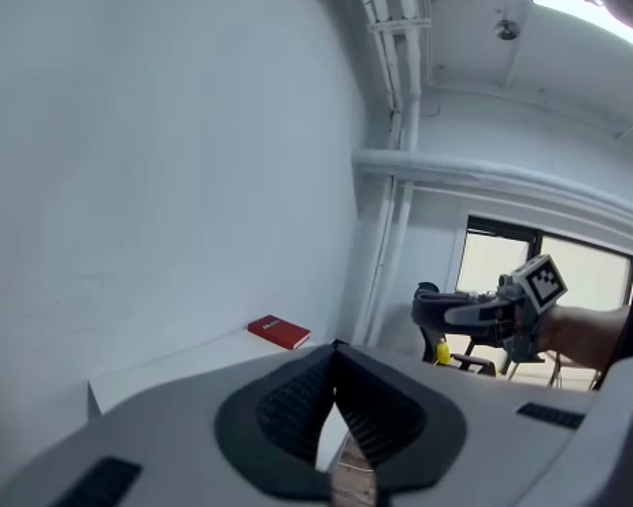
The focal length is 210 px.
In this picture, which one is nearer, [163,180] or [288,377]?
[288,377]

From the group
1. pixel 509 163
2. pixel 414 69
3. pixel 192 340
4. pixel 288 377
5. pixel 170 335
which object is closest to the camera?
pixel 288 377

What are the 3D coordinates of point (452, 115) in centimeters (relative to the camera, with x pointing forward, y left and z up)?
(160.9, -137.8, 141.6)

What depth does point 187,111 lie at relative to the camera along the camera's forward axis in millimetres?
496

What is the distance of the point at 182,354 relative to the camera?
0.638m

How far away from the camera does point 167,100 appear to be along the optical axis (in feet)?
1.417

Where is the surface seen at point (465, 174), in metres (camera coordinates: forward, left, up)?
(1.405, -1.230, 0.655)

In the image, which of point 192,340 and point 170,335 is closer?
point 170,335

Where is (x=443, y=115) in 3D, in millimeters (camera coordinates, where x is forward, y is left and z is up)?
(1645, -1281, 1417)

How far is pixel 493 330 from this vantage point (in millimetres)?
252

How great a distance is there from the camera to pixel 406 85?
1.539 meters

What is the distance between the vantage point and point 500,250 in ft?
5.869

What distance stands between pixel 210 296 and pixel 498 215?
250.6cm

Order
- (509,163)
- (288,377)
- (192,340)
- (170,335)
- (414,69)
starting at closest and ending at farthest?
(288,377) < (170,335) < (192,340) < (414,69) < (509,163)

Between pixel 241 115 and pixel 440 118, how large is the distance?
2.020 metres

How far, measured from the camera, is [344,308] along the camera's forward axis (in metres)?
2.228

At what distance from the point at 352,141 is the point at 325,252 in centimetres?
102.6

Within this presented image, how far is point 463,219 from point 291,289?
181.6 centimetres

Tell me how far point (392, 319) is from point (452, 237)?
1058mm

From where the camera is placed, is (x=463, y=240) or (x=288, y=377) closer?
(x=288, y=377)

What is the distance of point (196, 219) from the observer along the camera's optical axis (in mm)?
635

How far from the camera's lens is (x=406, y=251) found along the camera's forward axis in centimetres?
199.0

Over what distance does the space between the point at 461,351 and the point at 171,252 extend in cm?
262.4
